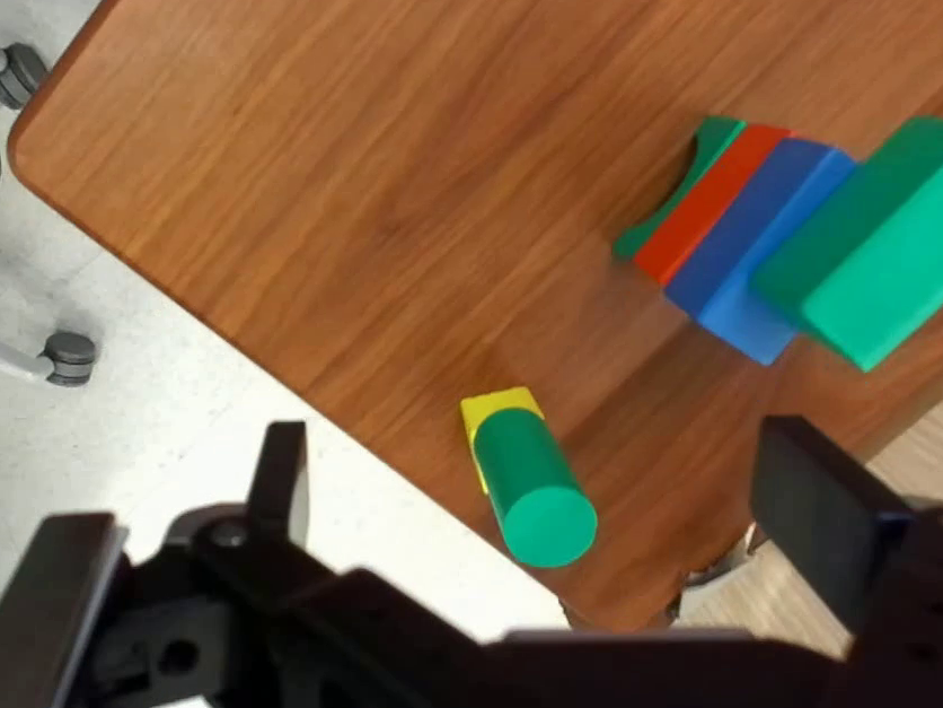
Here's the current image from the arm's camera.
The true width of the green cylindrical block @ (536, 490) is 0.027 metres.
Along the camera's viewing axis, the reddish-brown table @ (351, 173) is 0.303 metres out.
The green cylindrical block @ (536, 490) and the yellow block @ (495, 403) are 0.079 metres apart.
